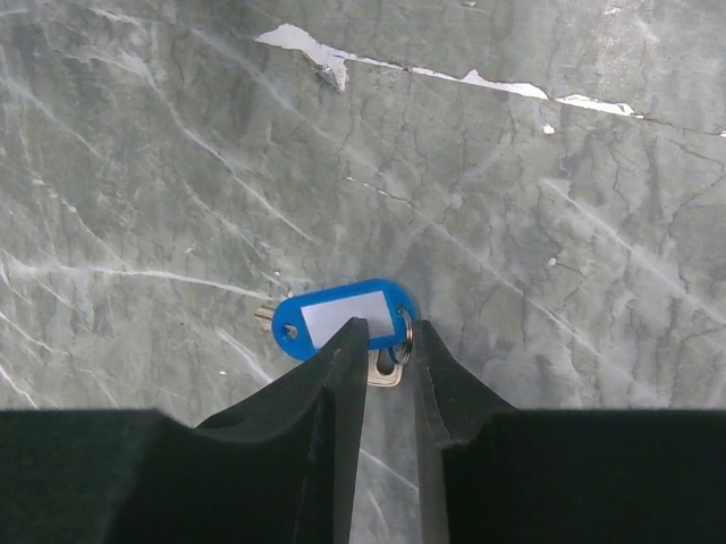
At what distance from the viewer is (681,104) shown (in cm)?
11.7

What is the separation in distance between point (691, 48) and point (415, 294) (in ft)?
0.32

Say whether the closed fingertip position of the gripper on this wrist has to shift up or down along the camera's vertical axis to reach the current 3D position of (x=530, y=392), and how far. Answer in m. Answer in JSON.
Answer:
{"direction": "down", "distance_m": 0.019}

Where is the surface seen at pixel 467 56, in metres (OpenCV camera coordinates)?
(0.029, -0.059, 0.131)

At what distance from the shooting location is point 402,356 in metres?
0.15

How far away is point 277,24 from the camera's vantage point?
147 mm

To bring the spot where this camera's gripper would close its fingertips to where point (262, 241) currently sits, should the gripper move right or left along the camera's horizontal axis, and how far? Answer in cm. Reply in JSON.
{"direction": "left", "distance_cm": 4.0}

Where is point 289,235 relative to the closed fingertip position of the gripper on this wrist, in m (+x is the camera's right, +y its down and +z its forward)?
(-0.031, -0.030, 0.011)

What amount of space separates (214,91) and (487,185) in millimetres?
90

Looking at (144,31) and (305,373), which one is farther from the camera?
(144,31)

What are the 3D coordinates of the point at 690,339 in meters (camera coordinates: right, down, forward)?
(0.091, 0.019, 0.128)

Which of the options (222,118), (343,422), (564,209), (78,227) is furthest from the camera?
(78,227)

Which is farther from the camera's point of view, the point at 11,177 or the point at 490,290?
the point at 11,177

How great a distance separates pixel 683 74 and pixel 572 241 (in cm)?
5.0

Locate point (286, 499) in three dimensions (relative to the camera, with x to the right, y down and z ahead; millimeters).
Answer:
(-9, 26, 57)

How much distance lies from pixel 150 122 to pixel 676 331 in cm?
17.4

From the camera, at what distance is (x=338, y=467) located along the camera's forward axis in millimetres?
93

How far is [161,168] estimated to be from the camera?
6.71 inches

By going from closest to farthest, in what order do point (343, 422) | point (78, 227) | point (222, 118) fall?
point (343, 422) → point (222, 118) → point (78, 227)

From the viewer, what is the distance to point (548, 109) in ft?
0.42

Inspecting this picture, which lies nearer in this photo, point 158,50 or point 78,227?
point 158,50

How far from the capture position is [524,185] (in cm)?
13.4

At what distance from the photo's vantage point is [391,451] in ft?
0.54

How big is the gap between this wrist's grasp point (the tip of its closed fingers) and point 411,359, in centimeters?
1.5

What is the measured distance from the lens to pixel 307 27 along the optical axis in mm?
144

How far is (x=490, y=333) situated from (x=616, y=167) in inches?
2.31

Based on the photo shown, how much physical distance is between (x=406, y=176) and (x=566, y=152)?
4.5 centimetres
